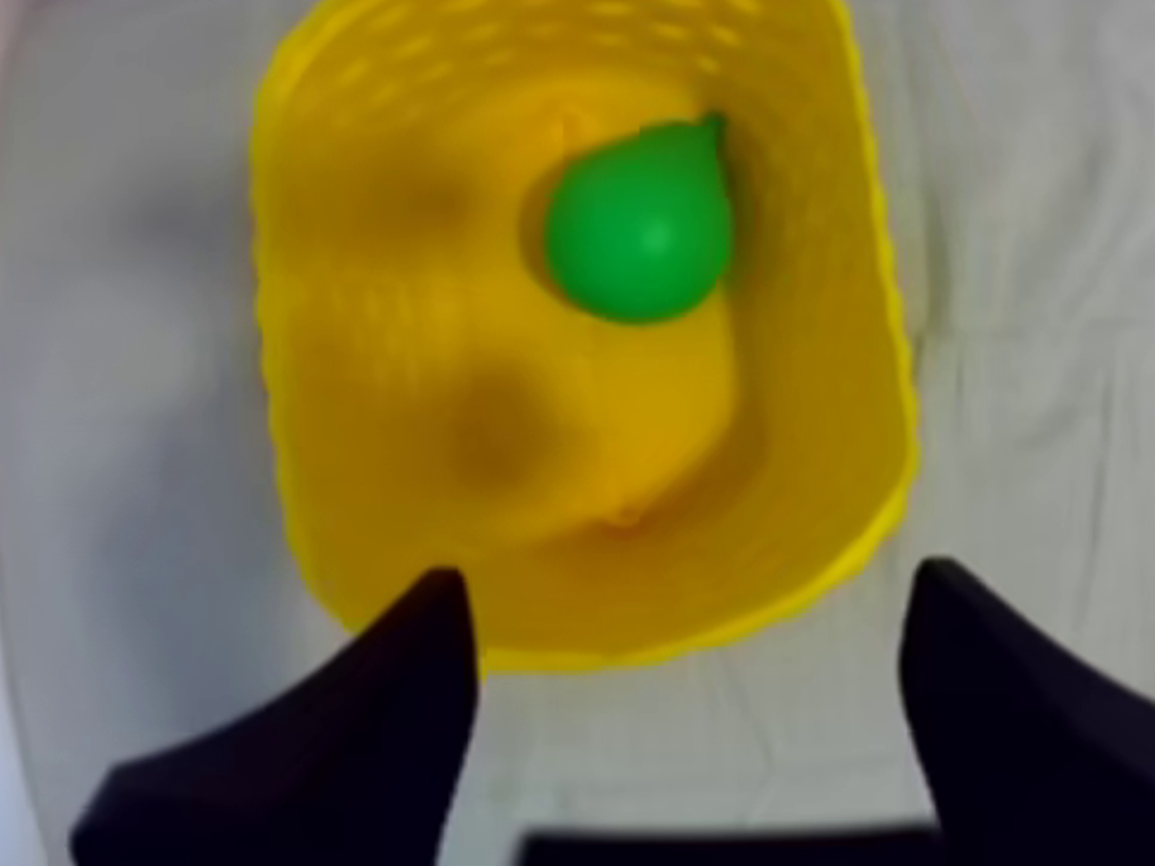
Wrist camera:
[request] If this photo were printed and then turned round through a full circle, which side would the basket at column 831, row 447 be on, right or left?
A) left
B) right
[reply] B
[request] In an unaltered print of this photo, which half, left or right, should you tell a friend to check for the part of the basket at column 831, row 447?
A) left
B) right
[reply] B
